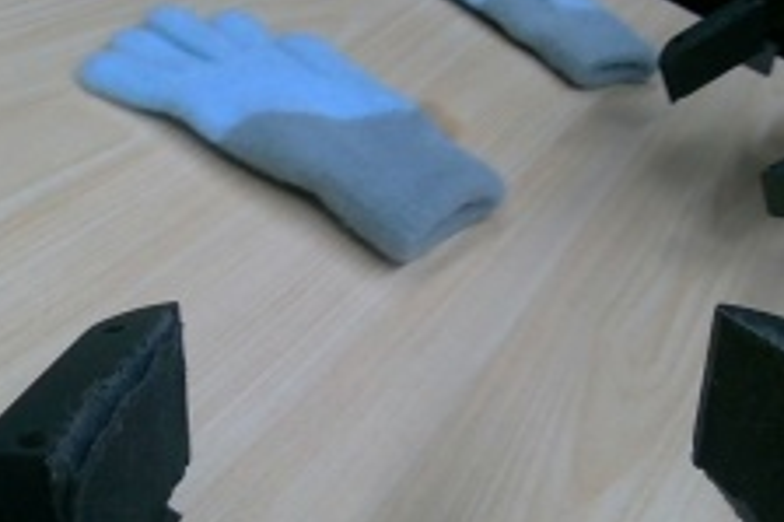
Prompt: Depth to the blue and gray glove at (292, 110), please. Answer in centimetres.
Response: 23.5 centimetres

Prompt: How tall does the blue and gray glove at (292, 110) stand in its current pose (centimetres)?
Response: 1.7 centimetres

